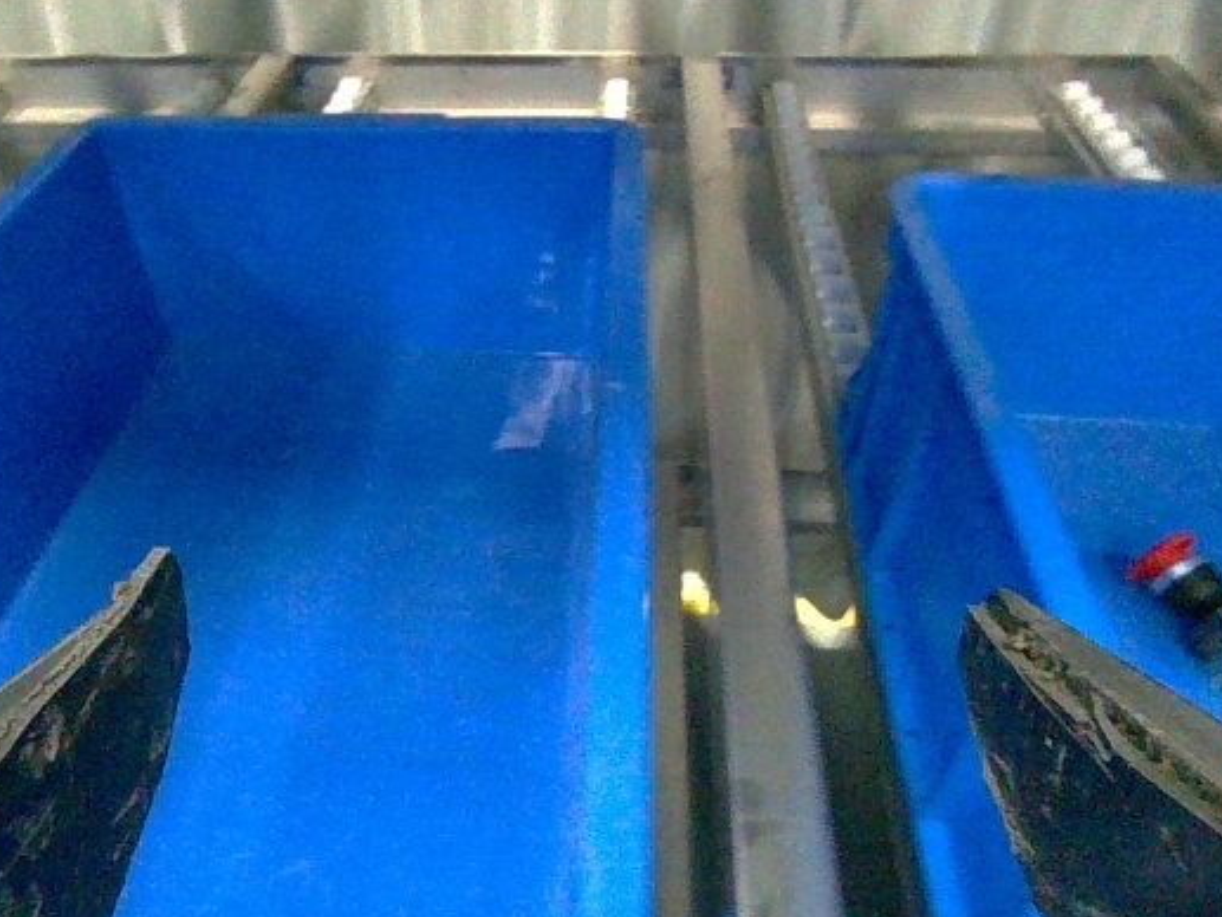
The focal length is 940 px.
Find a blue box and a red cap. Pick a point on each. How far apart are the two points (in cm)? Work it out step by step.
Blue box: at (329, 358), depth ≈ 69.3 cm
Red cap: at (1173, 547), depth ≈ 48.4 cm
Offset in the image plane ≈ 48.6 cm
Depth offset = 69.3 - 48.4 = 20.9 cm
Distance = √(offset in the image plane² + depth offset²) = √(48.6² + 20.9²) = 52.9 cm
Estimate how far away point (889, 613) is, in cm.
46.7
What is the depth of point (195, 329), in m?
0.704
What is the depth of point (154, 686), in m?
0.090
